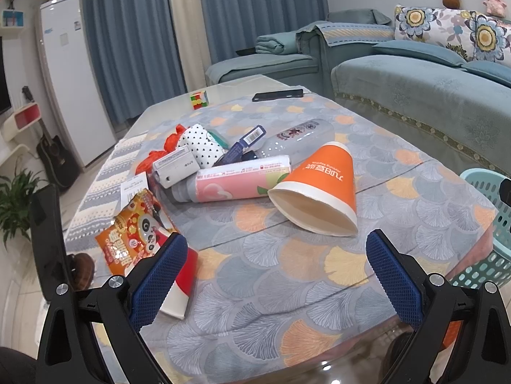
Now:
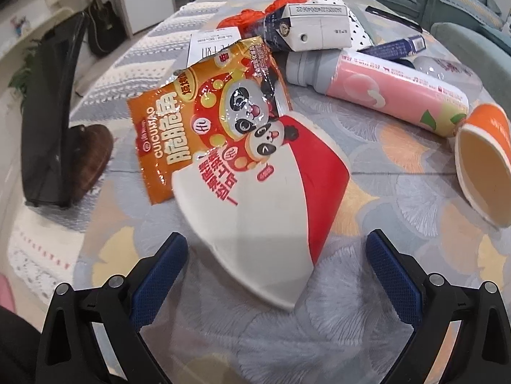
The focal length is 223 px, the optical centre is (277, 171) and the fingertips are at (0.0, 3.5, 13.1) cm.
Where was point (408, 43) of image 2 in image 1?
[239, 143]
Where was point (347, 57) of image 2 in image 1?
[200, 176]
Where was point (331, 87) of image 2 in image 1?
[198, 198]
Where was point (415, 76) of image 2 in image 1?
[243, 168]
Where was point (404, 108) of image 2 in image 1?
[244, 192]
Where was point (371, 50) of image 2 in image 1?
[223, 158]
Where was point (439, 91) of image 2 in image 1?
[260, 169]
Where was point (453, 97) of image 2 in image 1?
[273, 167]
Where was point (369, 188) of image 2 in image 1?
[225, 251]
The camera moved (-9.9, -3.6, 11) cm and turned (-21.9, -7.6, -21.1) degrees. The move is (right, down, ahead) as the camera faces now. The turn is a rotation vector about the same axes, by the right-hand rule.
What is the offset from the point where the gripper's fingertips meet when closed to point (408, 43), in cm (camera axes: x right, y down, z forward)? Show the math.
Match in image 1: (239, 143)
Lens distortion: too large to triangulate
Depth by eye: about 15.7 cm
Right of the camera: about 12.3 cm
Down from the camera: about -11.9 cm
From the fingertips = (right, down, depth) - fingertips = (12.3, -11.9, 15.7) - (0.0, 3.5, 13.1) = (12.3, -15.4, 2.6) cm
Between the fingers? no
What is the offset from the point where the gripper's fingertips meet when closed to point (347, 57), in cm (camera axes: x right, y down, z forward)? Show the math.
Match in image 1: (200, 176)
Lens distortion: too large to triangulate
Depth by eye: about 15.7 cm
Right of the camera: about 5.6 cm
Down from the camera: about -9.1 cm
From the fingertips = (right, down, depth) - fingertips = (5.6, -9.1, 15.7) - (0.0, 3.5, 13.1) = (5.6, -12.6, 2.6) cm
Between the fingers? no
